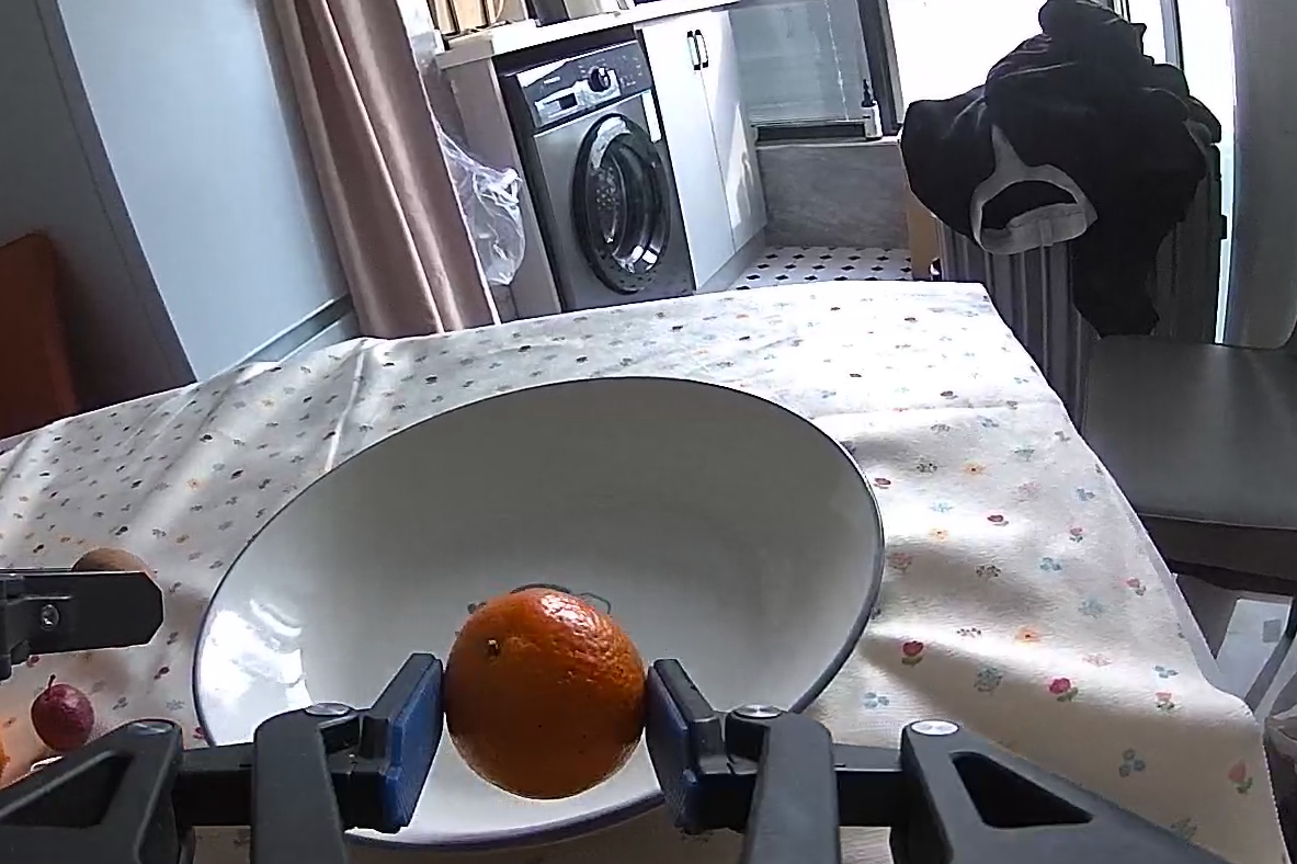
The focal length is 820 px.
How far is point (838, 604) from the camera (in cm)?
19.1
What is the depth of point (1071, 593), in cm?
20.6
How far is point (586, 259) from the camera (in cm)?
175.2
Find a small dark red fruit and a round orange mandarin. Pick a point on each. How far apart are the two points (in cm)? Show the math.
Small dark red fruit: pixel (63, 712), depth ≈ 25.2 cm
Round orange mandarin: pixel (545, 706), depth ≈ 12.5 cm
Offset across the image ≈ 18.4 cm
Depth offset = 25.2 − 12.5 = 12.7 cm
Straight-line distance = √(offset across the image² + depth offset²) = √(18.4² + 12.7²) = 22.4 cm
